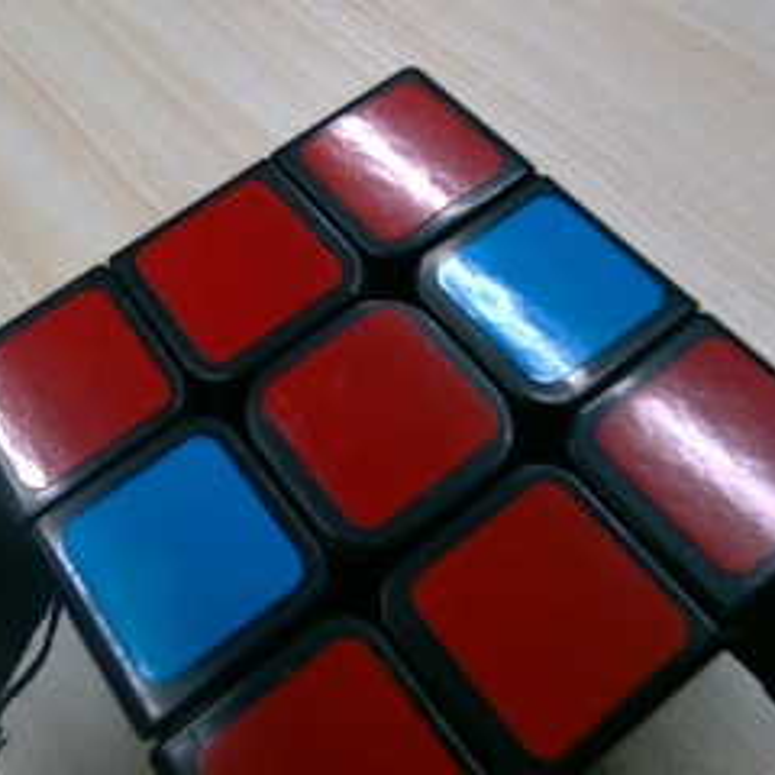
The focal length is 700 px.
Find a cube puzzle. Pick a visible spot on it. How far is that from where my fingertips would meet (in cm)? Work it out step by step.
Where the fingertips would meet: pixel (358, 428), depth: about 11.2 cm
Cube puzzle: pixel (379, 402), depth: about 5.7 cm
Forward = object depth - fingertip depth = 5.7 - 11.2 = -5.5 cm
Right of the fingertips: about -0.3 cm
Down from the fingertips: about -0.5 cm
Total distance = sqrt(forward^2 + right^2 + down^2) = sqrt((-5.5)^2 + (-0.3)^2 + (-0.5)^2) = 5.5 cm
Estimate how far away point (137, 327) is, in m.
0.06
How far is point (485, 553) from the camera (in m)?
0.05
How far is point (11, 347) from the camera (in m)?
0.06
